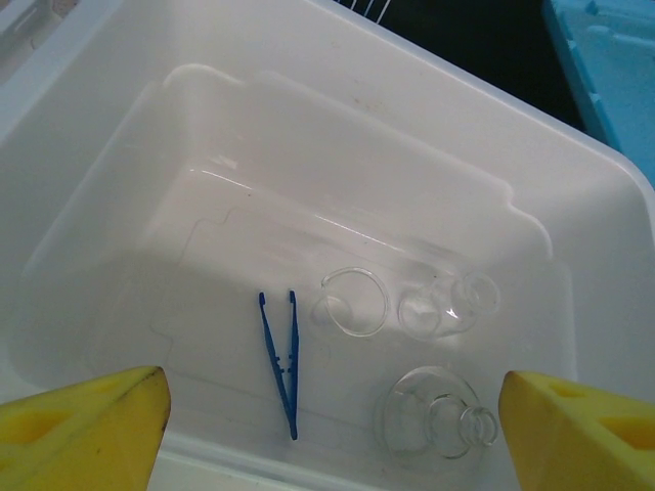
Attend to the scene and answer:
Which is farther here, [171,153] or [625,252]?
[171,153]

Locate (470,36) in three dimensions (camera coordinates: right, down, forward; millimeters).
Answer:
(181, -264, 500)

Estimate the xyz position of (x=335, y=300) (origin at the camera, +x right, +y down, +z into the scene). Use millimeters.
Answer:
(6, 46, 335)

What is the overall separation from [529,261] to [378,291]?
124 millimetres

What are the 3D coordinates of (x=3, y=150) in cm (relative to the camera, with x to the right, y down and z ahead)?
(-10.9, -3.2, 13.2)

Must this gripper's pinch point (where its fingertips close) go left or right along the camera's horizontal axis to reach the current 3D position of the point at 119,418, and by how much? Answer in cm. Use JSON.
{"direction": "left", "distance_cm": 4.0}

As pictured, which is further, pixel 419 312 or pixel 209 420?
pixel 419 312

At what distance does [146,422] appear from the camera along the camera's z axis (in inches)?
3.30

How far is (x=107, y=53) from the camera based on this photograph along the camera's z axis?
17.5cm

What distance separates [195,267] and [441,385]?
0.736 feet

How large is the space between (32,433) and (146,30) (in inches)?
7.67

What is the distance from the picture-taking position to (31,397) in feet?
0.242

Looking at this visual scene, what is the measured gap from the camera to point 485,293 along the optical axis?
0.294 meters

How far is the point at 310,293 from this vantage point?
1.083 feet

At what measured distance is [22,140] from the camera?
0.458ft

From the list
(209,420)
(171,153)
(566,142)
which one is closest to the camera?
(566,142)

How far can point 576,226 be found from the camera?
27.7 centimetres

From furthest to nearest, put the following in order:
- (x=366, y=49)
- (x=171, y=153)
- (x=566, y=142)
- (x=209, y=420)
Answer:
(x=171, y=153) → (x=209, y=420) → (x=566, y=142) → (x=366, y=49)

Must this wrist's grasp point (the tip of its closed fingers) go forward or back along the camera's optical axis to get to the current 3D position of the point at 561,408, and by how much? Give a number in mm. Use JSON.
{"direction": "back", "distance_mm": 24}

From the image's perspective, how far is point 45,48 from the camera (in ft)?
0.496

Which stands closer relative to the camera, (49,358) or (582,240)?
(49,358)

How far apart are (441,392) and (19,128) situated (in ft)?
1.075

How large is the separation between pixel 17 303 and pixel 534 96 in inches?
24.60

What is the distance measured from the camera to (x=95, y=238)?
0.769 ft

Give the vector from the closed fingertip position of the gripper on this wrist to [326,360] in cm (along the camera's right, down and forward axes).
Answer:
(-0.2, 5.7, 22.1)

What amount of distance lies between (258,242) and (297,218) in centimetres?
4.3

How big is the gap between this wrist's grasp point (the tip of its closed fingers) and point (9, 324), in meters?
0.163
